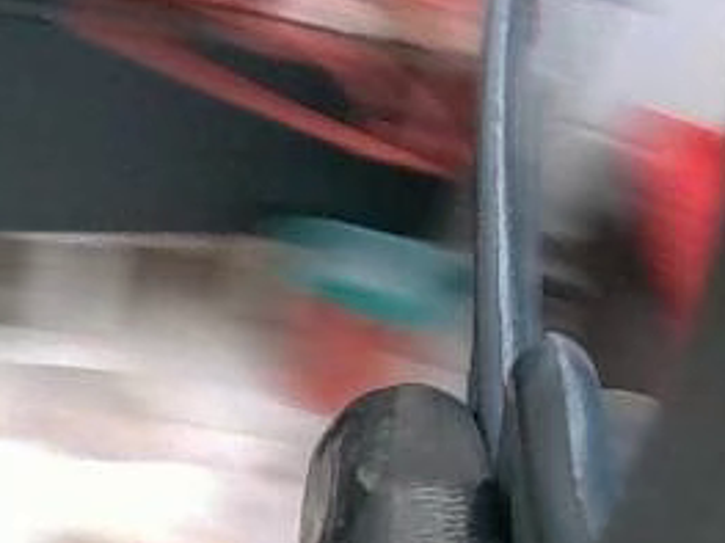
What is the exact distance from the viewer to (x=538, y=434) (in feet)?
0.259

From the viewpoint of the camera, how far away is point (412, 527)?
7.5 cm

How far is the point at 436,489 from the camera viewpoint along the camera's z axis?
7.8 cm

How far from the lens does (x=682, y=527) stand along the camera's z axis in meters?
0.077

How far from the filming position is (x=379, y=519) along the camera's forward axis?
7.5 centimetres
